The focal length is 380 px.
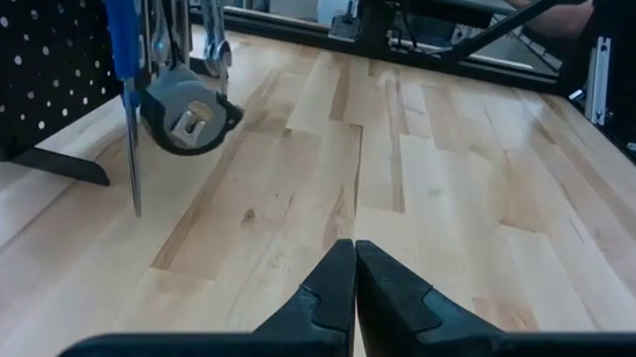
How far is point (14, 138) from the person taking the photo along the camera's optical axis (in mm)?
276

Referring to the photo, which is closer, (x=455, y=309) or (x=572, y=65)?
(x=455, y=309)

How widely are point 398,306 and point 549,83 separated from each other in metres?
0.758

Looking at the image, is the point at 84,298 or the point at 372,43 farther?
the point at 372,43

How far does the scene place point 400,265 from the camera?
0.284 ft

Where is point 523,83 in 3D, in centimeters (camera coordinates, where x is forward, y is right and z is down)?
(68.1, 37.4, -17.3)

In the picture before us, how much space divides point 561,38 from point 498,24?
143 mm

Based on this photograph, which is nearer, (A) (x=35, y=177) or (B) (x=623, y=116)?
(A) (x=35, y=177)

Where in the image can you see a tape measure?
(185,111)

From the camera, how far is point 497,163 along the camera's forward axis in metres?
0.433

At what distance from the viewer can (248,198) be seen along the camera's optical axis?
1.032 feet

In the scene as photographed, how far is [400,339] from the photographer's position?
0.208 feet

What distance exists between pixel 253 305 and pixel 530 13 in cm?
64.9

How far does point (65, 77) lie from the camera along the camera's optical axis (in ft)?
1.021

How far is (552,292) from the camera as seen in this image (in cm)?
27.8

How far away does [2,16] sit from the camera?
25.2 cm

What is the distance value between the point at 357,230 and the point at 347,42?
1.559ft

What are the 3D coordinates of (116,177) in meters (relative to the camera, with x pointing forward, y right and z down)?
(0.311, -0.168, -0.001)
